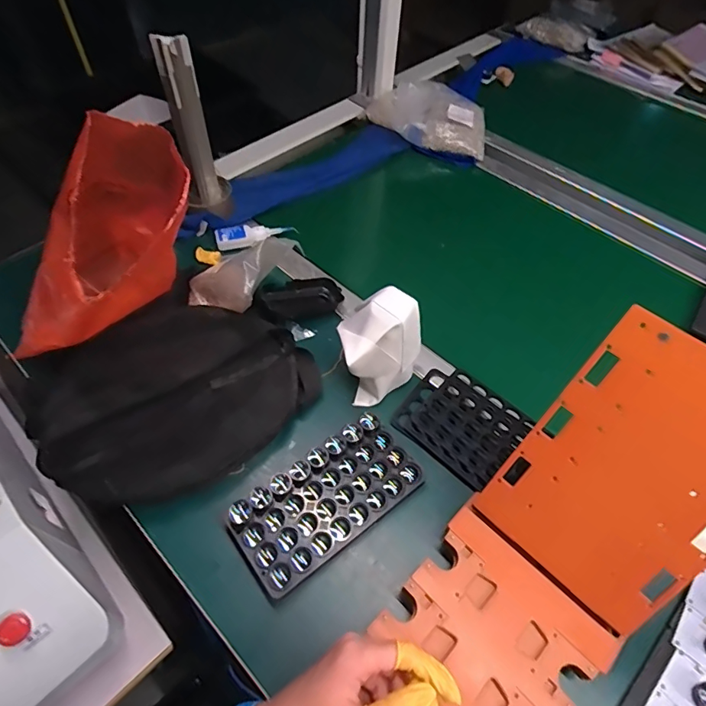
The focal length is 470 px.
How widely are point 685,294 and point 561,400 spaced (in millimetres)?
481

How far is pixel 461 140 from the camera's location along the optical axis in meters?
0.868

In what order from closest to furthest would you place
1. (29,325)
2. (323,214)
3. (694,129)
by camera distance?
(29,325)
(323,214)
(694,129)

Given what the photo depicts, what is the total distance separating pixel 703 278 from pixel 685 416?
483 millimetres

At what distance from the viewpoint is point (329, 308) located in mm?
655

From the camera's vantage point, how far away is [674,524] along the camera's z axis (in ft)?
1.219

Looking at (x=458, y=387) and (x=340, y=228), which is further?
(x=340, y=228)

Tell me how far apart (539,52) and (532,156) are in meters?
0.437

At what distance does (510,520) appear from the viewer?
1.434 ft

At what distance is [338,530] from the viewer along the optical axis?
0.465 metres

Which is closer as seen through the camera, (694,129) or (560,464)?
(560,464)

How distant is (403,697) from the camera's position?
323mm

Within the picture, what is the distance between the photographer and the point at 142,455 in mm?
503

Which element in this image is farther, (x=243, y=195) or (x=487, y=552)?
(x=243, y=195)

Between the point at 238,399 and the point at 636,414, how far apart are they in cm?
39.4

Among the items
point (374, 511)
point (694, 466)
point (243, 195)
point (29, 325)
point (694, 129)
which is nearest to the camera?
point (694, 466)

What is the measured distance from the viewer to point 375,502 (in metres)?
0.481

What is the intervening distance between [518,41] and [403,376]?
1.083 metres

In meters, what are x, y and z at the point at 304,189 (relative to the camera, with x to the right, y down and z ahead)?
(-0.088, -0.297, 0.843)

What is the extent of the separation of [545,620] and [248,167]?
31.60 inches

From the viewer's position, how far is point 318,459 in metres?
0.493

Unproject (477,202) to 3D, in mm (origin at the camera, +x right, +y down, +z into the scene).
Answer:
(256, -309, 957)

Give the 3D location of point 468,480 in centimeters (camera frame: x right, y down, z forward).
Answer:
(12.7, 14.0, 51.1)
